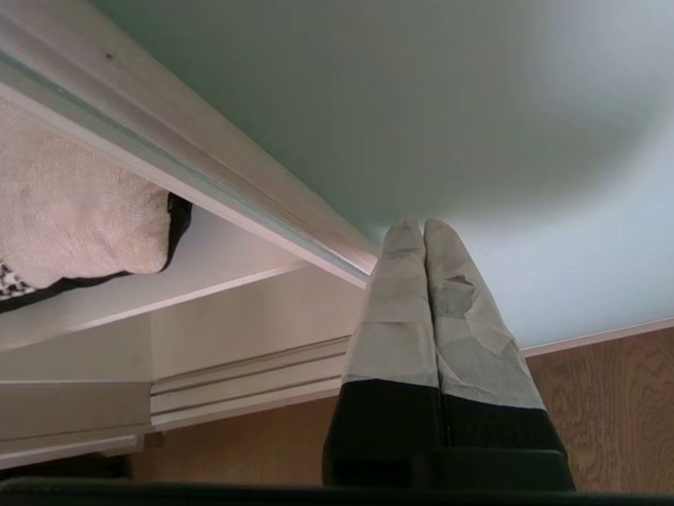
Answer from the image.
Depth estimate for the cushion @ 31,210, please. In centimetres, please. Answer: That's 40.0cm.
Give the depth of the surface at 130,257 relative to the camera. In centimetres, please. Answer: It's 37.7cm away.
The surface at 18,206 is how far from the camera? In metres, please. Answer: 0.405m from the camera.
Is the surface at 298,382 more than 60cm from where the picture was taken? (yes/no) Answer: Yes.
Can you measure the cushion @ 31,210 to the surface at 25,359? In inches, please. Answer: About 19.4in.
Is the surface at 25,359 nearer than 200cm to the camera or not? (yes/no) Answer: Yes.
